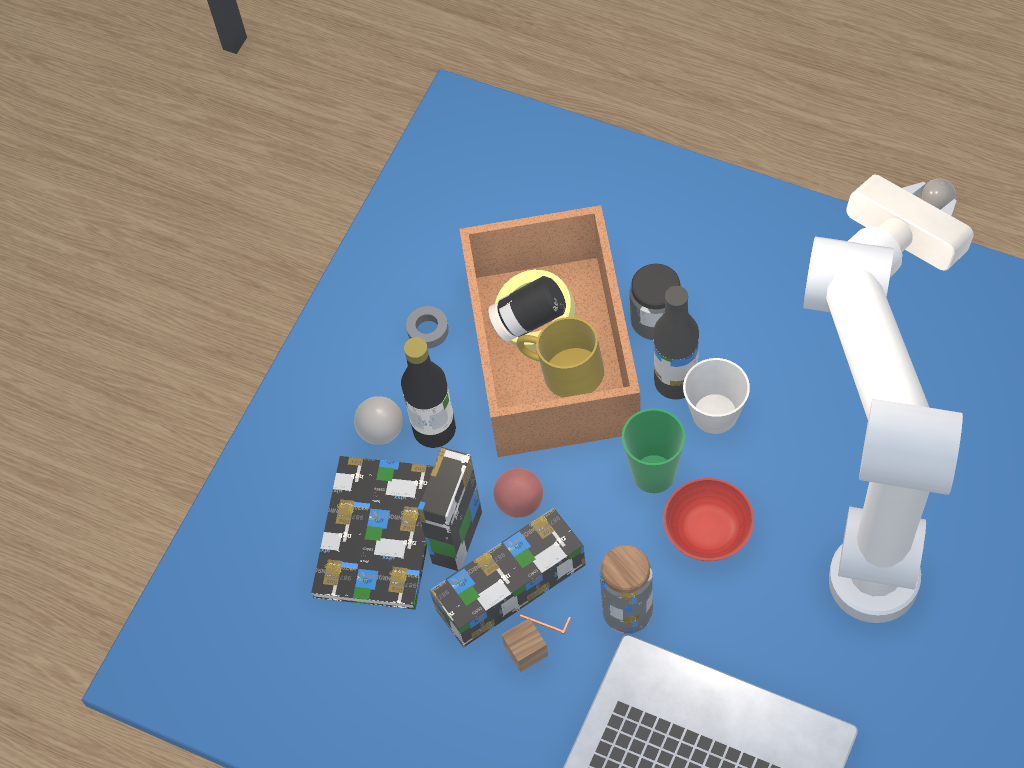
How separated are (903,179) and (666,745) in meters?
1.520

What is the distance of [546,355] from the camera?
269.6cm

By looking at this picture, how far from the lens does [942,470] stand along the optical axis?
6.767ft

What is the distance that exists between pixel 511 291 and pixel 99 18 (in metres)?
1.558

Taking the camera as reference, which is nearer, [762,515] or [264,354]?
[762,515]

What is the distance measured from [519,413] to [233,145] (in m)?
1.391

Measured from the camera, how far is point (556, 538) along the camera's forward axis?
8.372ft

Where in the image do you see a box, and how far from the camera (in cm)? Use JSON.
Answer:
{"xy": [508, 577], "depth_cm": 253.1}

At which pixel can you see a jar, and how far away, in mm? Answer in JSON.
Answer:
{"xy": [626, 589], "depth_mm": 2423}

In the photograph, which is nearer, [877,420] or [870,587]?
[877,420]

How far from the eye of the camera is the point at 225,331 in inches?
140.54

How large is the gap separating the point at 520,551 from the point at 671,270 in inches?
17.80

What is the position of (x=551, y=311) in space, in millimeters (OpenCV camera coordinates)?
(54, -99, 2669)

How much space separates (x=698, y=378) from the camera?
2667mm

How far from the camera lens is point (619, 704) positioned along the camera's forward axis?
8.191 ft

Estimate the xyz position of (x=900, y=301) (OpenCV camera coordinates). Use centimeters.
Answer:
(54.7, -11.6, 275.9)

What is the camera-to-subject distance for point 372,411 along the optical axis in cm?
266.0

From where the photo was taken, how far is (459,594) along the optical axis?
2.524 meters

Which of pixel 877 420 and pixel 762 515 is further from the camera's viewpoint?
pixel 762 515
